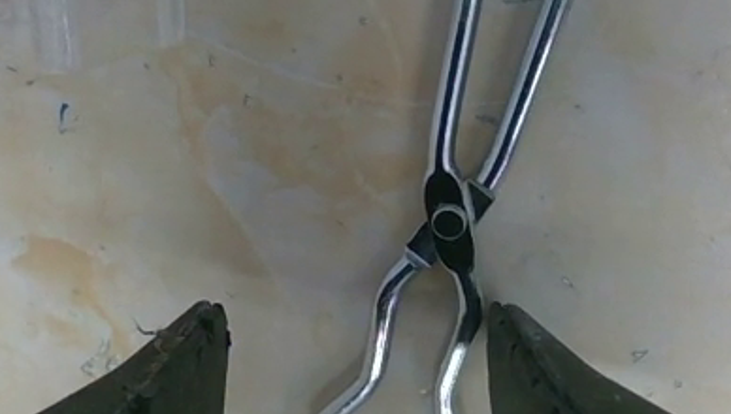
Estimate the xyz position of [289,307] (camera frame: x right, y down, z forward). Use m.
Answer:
(-0.015, 0.020, 0.163)

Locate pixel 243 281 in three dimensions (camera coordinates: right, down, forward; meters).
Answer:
(-0.025, 0.015, 0.164)

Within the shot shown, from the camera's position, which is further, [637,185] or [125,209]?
[125,209]

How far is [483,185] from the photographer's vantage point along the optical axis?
0.468ft

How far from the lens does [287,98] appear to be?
0.488 feet

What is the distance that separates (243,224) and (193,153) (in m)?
0.017

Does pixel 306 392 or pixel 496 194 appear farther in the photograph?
pixel 306 392

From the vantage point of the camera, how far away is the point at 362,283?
157mm

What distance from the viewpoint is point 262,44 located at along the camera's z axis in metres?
0.147

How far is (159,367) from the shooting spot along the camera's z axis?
0.108m

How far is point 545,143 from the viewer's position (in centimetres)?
13.9

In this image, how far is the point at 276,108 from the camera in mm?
150

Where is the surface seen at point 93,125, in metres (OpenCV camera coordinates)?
(-0.054, -0.016, 0.162)

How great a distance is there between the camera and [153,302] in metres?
0.172

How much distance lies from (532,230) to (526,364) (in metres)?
0.035

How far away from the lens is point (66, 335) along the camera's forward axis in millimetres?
182

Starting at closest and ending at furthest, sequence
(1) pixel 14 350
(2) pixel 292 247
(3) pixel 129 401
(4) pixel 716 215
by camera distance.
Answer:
(3) pixel 129 401
(4) pixel 716 215
(2) pixel 292 247
(1) pixel 14 350

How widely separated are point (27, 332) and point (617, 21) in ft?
0.466

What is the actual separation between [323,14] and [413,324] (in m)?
0.060

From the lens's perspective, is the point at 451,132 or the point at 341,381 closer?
the point at 451,132

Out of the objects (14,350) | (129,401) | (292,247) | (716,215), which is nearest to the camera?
(129,401)

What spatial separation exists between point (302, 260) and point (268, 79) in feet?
0.117
